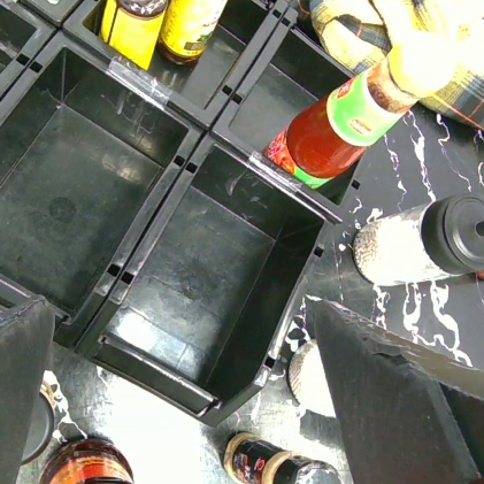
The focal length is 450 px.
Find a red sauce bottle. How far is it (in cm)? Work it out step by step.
Location: (324, 139)
Edges: (287, 172), (443, 37)
Size in the image = √((443 - 287)² + (172 - 37)²) = 206 px
Actual size ≈ 12.6 cm
Depth = focal length · actual size / size in the image = 450 · 12.6 / 206 = 27.5 cm
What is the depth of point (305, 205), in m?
0.332
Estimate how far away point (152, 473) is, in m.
0.343
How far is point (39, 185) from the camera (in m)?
0.353
